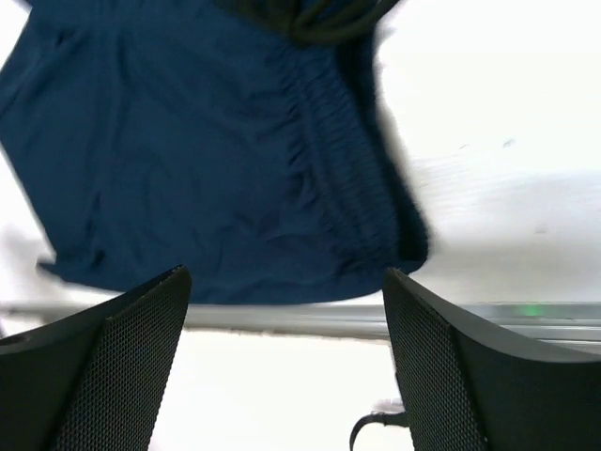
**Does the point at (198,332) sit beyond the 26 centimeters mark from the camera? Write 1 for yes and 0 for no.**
1

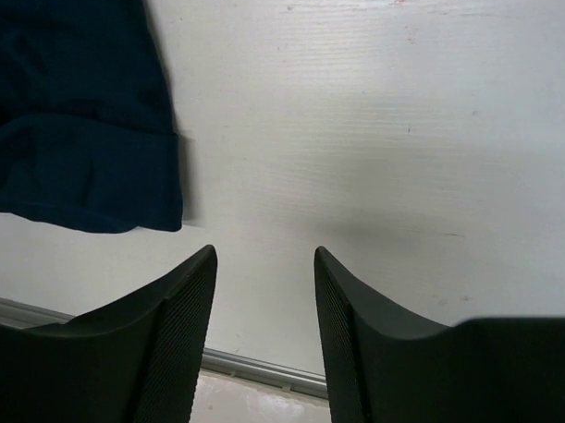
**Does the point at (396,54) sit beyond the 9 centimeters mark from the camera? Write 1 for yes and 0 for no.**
1

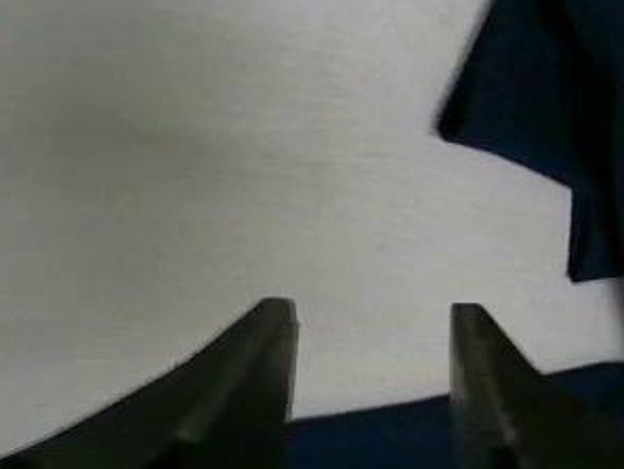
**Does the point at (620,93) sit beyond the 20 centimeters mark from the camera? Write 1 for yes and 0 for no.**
1

